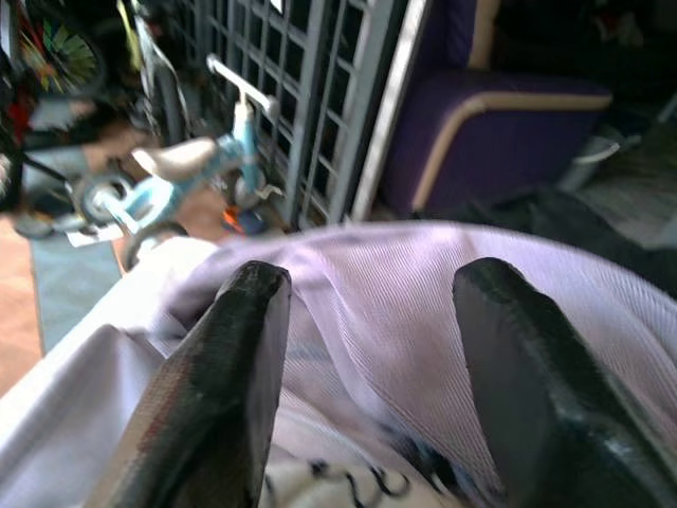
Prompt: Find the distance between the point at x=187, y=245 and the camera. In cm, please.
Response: 30.8 centimeters

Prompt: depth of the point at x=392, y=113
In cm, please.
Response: 105.1 centimeters

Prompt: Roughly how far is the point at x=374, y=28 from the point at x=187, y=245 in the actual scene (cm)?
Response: 76.3 centimeters

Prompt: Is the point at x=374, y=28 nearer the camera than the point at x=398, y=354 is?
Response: no

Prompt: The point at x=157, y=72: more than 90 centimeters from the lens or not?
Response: yes

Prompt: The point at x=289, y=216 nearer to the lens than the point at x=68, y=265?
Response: no

